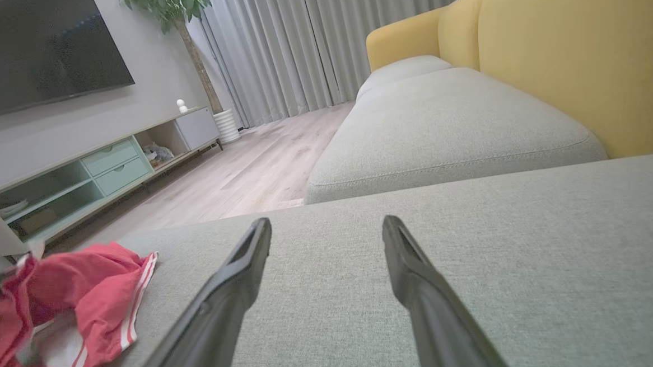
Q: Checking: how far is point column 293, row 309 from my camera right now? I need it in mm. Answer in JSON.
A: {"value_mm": 220}
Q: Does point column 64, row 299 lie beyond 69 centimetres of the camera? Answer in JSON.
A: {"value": false}
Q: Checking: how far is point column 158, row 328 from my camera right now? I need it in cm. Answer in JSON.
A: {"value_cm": 24.5}
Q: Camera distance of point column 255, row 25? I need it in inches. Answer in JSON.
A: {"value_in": 132.8}
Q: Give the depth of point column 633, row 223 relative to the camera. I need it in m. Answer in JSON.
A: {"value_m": 0.208}
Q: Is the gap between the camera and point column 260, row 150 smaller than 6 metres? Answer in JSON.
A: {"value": true}
